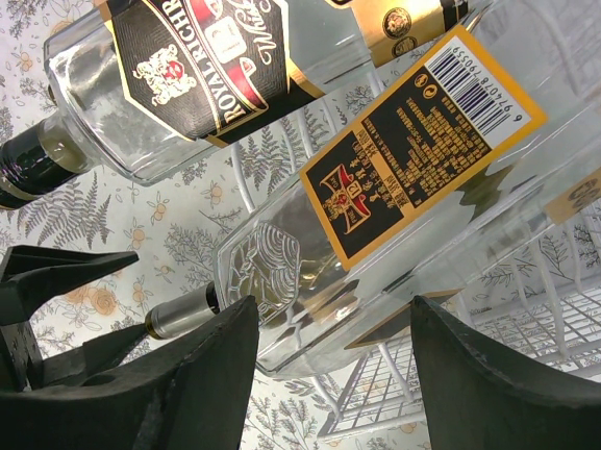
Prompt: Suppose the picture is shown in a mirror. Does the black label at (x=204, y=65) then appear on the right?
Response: yes

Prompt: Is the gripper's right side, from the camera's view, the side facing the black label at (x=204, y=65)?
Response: no

